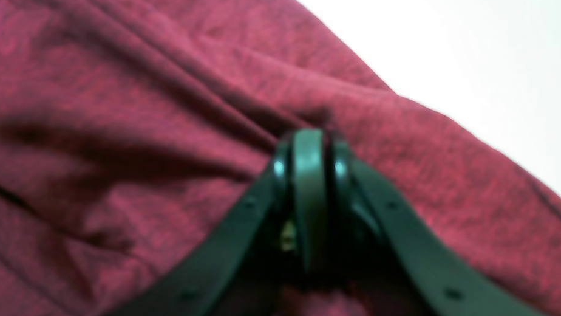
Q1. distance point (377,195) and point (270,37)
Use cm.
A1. 9.2 cm.

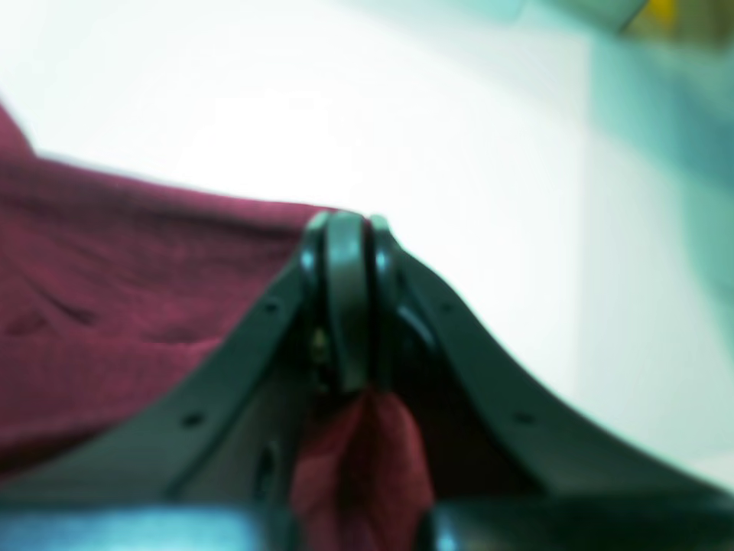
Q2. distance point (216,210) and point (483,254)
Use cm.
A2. 18.4 cm.

